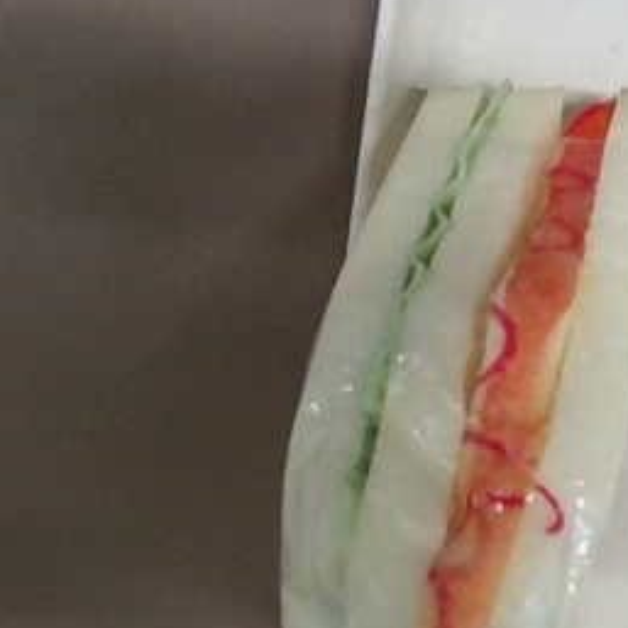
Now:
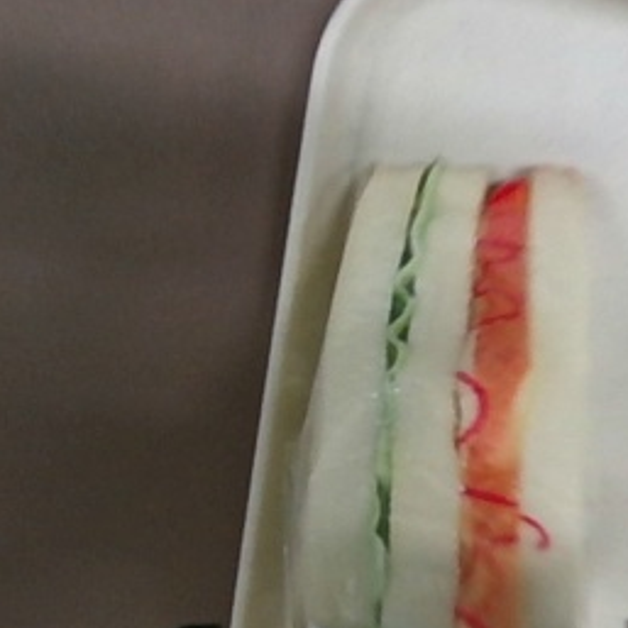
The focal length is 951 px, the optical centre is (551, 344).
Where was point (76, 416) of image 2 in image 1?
[146, 311]
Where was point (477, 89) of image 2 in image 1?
out of view
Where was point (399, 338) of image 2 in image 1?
moved
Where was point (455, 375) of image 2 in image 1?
moved
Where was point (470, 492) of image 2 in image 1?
moved
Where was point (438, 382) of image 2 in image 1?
moved
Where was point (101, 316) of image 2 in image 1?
[169, 203]
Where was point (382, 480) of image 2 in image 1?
moved
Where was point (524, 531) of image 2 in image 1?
moved
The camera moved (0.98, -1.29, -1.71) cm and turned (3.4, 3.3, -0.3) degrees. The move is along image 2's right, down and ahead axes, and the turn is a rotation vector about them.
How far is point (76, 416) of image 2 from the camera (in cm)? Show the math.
Same point in image 1: (146, 311)
Lens distortion: small
Without the rotation = (146, 311) rotated by (-3.4, -3.3, 0.3) degrees = (80, 365)
Disparity in y = 365 - 416 = -51 px
Pixels from centre = 365 - 344 = 21 px
Depth = (focal length * move down - pixels from centre * move ahead) / disparity = (951 * (-1.29) - 21 * (-1.71)) / (-51) = (-1226.79 - (-35.91)) / (-51) = -1190.88 / (-51) = 23.4 cm
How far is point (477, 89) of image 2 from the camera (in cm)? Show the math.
Same point in image 1: out of view, so can't triangulate
Estimated depth ≈ 21.7 cm
